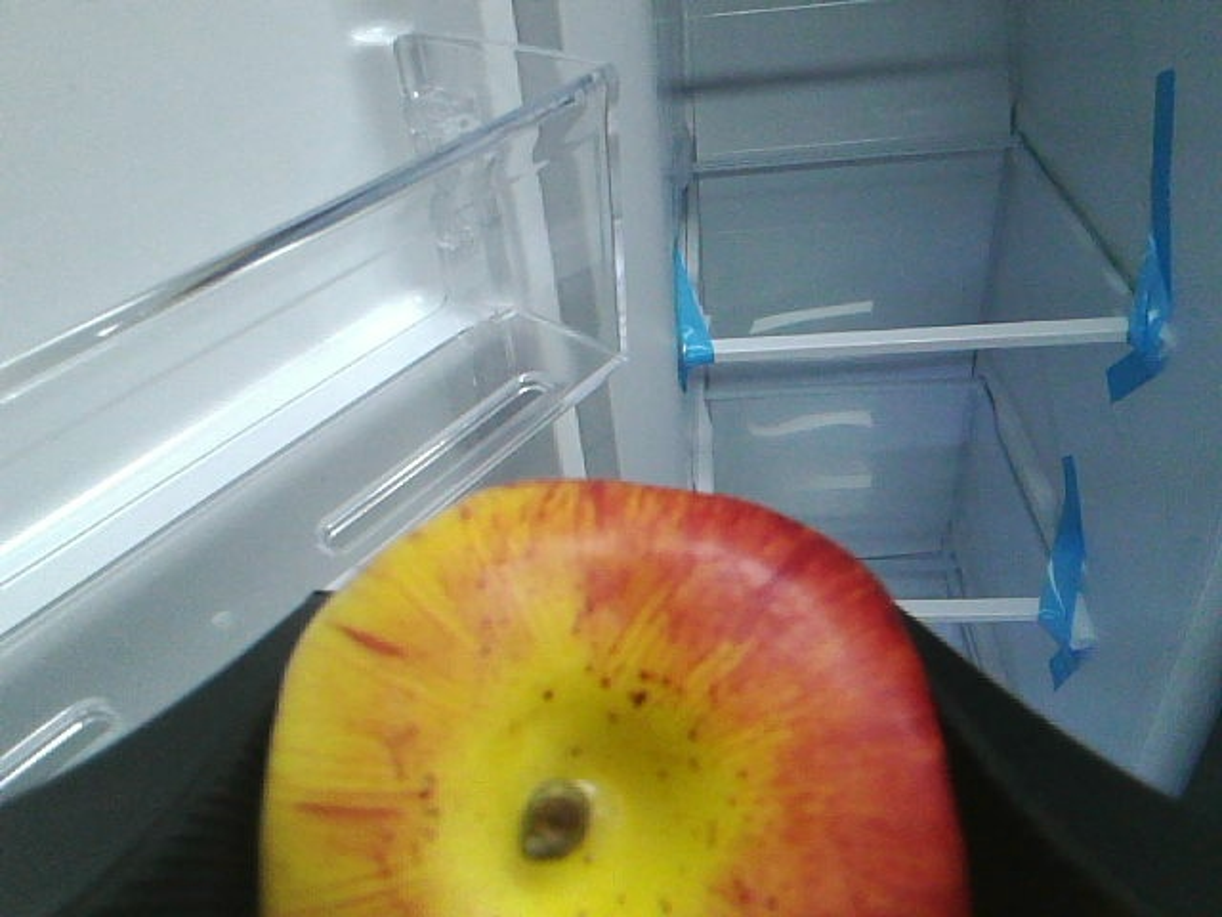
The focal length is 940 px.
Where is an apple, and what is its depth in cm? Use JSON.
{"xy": [596, 698], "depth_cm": 8.1}
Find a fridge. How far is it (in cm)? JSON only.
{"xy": [260, 209], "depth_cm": 25.4}
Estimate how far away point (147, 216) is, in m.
0.227
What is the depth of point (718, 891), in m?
0.074
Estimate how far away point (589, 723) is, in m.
0.081
